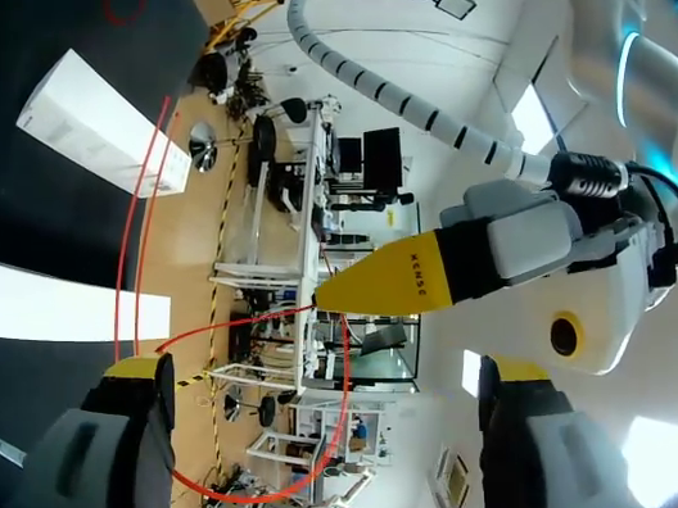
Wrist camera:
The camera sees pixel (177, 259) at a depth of one hundred forty-eight centimetres.
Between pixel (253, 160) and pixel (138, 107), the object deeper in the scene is pixel (253, 160).
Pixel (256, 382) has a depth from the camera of one hundred sixty-two centimetres.
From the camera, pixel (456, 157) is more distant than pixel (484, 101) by one hundred forty centimetres.
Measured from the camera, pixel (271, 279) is one hundred ninety-one centimetres away.
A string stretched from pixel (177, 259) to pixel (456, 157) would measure four hundred eighteen centimetres.
